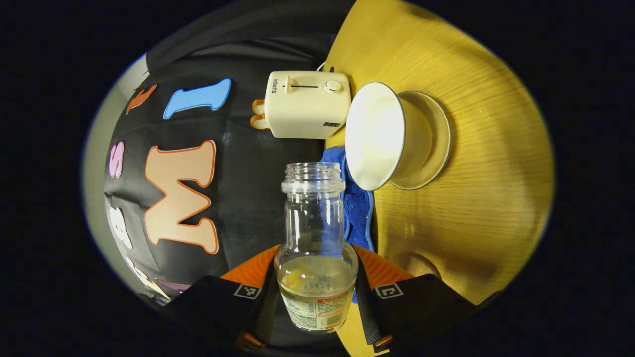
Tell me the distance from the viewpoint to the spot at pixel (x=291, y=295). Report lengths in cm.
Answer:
7.0 cm
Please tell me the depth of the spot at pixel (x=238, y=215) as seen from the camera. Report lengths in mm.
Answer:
387 mm
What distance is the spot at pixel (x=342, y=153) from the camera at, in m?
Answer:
0.240 m
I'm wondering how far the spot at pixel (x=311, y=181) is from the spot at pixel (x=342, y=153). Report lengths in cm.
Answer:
16.9 cm
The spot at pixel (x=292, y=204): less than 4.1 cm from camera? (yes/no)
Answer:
No
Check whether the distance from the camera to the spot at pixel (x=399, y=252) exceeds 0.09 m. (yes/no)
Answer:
Yes
